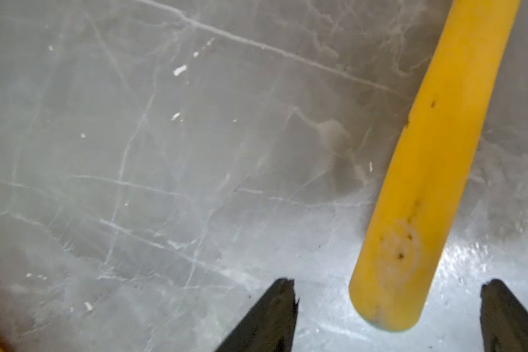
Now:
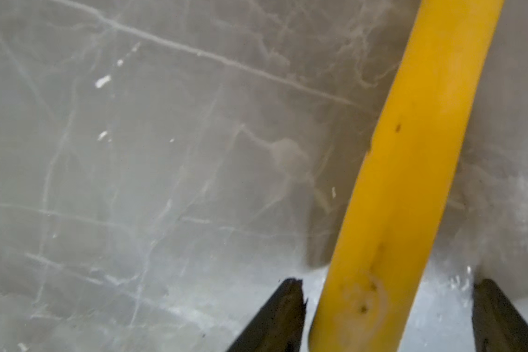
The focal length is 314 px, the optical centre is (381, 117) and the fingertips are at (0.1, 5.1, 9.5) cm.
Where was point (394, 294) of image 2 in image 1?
[426, 245]
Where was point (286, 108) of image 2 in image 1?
[334, 94]
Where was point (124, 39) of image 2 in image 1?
[201, 35]
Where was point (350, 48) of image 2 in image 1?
[389, 43]
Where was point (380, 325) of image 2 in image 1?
[414, 271]
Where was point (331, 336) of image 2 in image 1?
[372, 281]
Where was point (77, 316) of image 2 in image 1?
[139, 277]
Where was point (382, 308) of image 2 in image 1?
[416, 256]
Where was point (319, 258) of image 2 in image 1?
[356, 225]
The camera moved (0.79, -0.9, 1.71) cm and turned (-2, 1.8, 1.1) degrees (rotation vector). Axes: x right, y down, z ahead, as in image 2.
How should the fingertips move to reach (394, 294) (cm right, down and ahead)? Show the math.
Same point in image 1: (426, 245)
Lens distortion: small
Without the rotation = (426, 245) rotated by (2, -1.8, -1.1) degrees = (418, 231)
Parallax in y = 231 − 294 = -63 px
Pixels from centre = 231 − 117 = 114 px
Depth = (focal length × move down − pixels from centre × move ahead) ÷ parallax = (314 × (-0.9) − 114 × 1.71) ÷ (-63) = (-282.6 − 194.94) ÷ (-63) = -477.54 ÷ (-63) = 7.6 cm
Right of the camera ≈ 0.3 cm
Down from the camera ≈ 4.0 cm
Offset = (right, down, depth) − fingertips = (0.3, 4.0, 7.6) − (0.1, 5.1, 9.5) = (0.2, -1.1, -1.9) cm
Would the fingertips close on that exact spot? no
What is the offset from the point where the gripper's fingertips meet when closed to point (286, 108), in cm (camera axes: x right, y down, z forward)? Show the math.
Same point in image 1: (334, 94)
Lens distortion: small
Without the rotation = (334, 94) rotated by (2, -1.8, -1.1) degrees = (323, 84)
Parallax in x = 323 − 286 = 37 px
Pixels from centre = 323 − 381 = -58 px
Depth = (focal length × move right − pixels from centre × move ahead) ÷ parallax = (314 × 0.79 − (-58) × 1.71) ÷ 37 = (248.06 − (-99.18)) ÷ 37 = 347.24 ÷ 37 = 9.4 cm
Right of the camera = (x − centre x) × depth ÷ focal length = (286 − 381) × 9.4 ÷ 314 = -2.8 cm
Down from the camera = (y − centre y) × depth ÷ focal length = (108 − 117) × 9.4 ÷ 314 = -0.3 cm
Offset = (right, down, depth) − fingertips = (-2.8, -0.3, 9.4) − (0.1, 5.1, 9.5) = (-2.9, -5.4, -0.1) cm
Would the fingertips close on that exact spot? no
